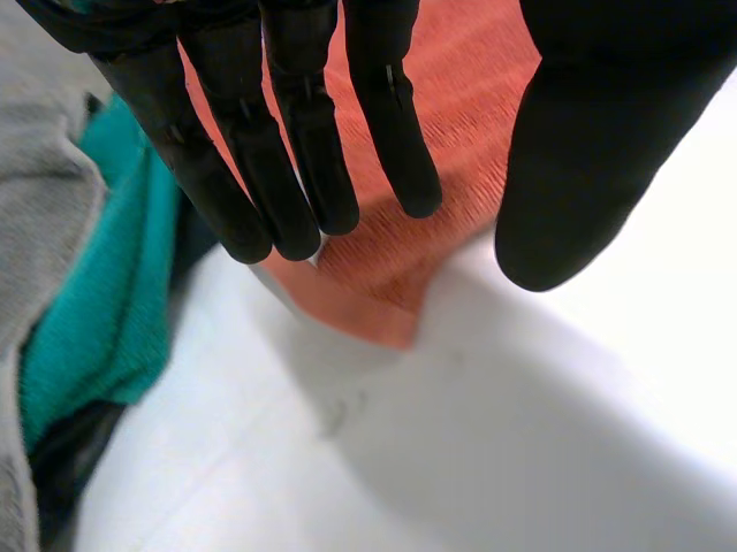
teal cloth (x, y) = <93, 311>
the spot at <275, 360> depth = 20.9 centimetres
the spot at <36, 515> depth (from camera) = 18.5 centimetres
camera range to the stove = Stove not visible
